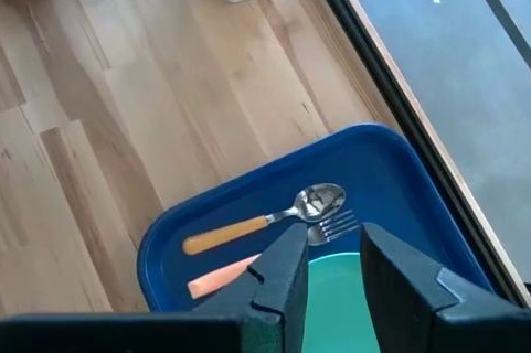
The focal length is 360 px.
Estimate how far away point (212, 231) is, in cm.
40.9
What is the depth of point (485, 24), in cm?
170.0
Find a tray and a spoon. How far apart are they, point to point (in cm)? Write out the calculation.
Tray: pixel (364, 159), depth ≈ 46.7 cm
Spoon: pixel (320, 201), depth ≈ 43.1 cm
Difference in the image plane ≈ 7.9 cm
Depth difference = 46.7 − 43.1 = 3.6 cm
Distance = √(difference in the image plane² + depth difference²) = √(7.9² + 3.6²) = 8.7 cm
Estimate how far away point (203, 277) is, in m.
0.389
